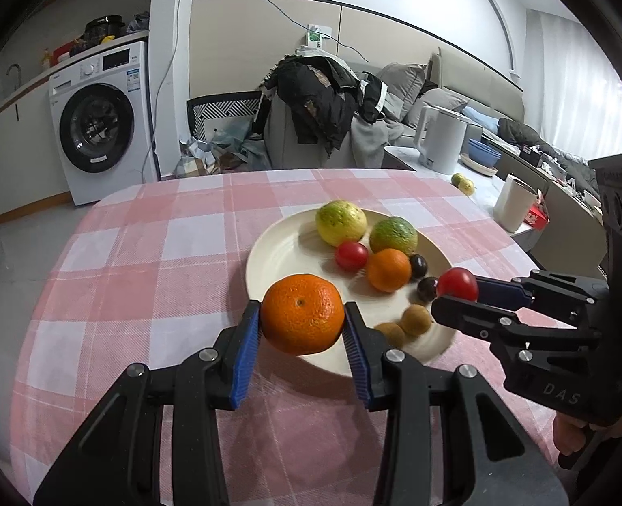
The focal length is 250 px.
By my estimate, the point at (217, 130) is 61.7 inches from the camera.
The distance from the camera to the point at (334, 60) is 36.1 inches.
Of the point at (405, 371) and the point at (207, 193), the shallower in depth is the point at (405, 371).
The distance between the lens and the point at (317, 243) is 10.6 inches.
